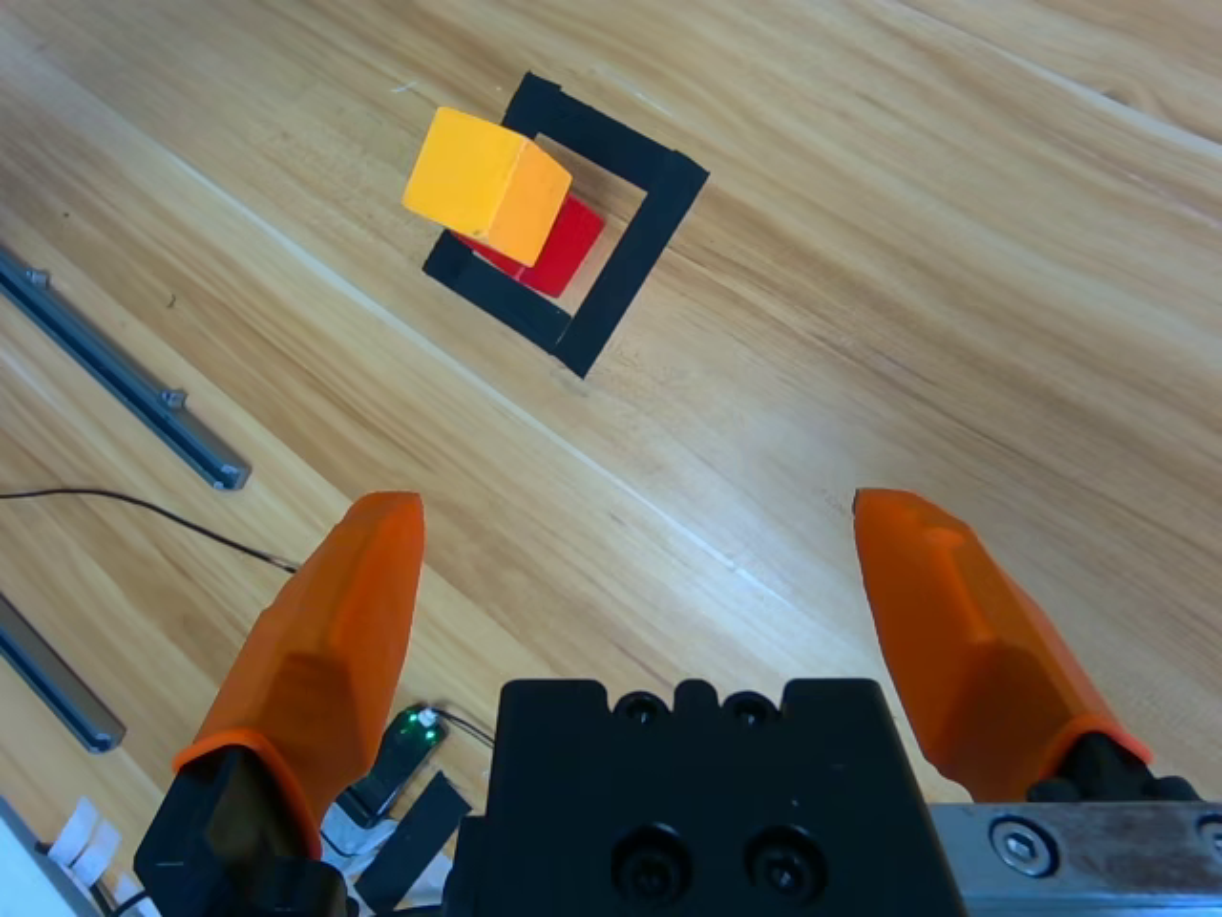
- the yellow cube aperture needed: 5.3 centimeters
- the yellow cube distance from viewpoint: 25.8 centimeters
